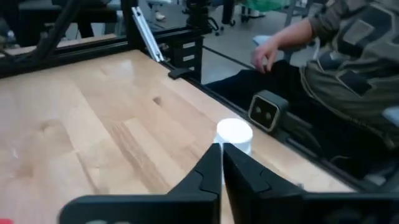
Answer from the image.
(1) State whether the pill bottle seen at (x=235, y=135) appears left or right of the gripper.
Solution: right
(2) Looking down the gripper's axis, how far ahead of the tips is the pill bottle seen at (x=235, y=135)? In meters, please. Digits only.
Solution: 0.08
